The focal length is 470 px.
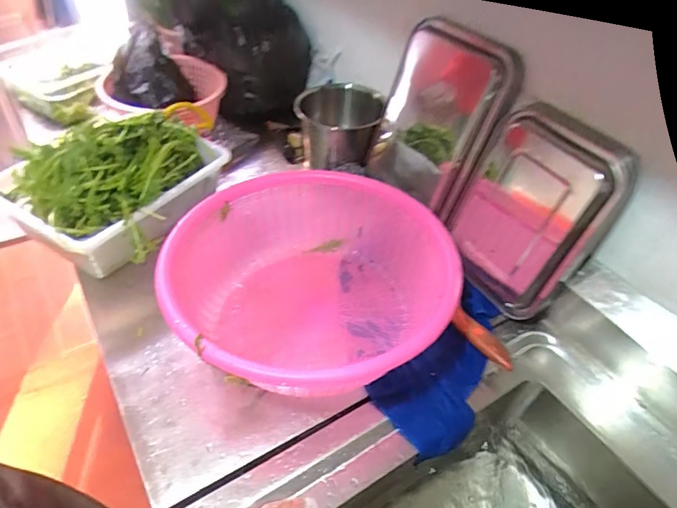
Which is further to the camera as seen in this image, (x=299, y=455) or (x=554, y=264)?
(x=554, y=264)

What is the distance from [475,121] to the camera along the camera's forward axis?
0.71 metres

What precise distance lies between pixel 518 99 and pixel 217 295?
1.692 ft

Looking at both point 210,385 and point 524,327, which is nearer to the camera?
point 210,385

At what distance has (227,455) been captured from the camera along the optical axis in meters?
0.54

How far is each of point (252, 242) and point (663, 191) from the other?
56.6 cm

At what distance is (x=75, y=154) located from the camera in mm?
712

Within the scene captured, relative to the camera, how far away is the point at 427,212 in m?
0.66

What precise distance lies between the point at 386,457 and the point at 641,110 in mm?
507

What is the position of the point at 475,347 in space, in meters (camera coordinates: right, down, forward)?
(0.193, 0.132, 0.665)

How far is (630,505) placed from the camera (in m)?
0.62

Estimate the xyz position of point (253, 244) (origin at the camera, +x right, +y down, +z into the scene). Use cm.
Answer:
(-13.6, -1.5, 75.5)

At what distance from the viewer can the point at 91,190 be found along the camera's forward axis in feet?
2.34

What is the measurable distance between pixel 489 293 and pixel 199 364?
44.3cm

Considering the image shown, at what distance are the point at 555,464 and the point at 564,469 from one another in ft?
0.04

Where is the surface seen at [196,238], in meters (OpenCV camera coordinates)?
(-0.193, -0.021, 0.642)

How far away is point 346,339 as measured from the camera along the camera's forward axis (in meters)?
0.64

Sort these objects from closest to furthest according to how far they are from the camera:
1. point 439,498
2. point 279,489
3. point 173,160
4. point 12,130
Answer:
point 279,489 → point 439,498 → point 173,160 → point 12,130

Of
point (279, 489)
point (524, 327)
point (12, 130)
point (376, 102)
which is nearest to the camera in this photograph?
point (279, 489)

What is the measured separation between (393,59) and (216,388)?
3.196ft

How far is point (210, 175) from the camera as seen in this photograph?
81.4cm

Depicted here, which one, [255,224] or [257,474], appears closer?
[257,474]

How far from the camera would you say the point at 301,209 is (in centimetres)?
76.6
